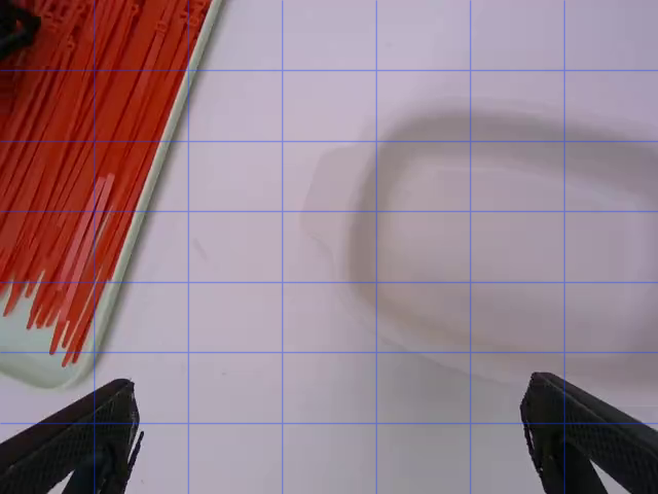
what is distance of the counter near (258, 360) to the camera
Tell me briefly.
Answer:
10.3 in, roughly.
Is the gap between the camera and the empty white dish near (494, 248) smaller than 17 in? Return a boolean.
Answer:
True
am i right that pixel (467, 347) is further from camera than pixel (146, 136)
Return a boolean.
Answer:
False
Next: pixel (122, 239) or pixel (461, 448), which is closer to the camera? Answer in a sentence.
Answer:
Pixel (461, 448) is closer to the camera.
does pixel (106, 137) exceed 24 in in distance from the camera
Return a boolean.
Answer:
False
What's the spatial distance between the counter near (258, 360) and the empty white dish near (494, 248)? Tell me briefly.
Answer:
6.5 in or so.
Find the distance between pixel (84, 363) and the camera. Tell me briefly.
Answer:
10.9 in from the camera.
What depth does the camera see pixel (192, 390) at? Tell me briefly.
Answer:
Close to 10.5 in.
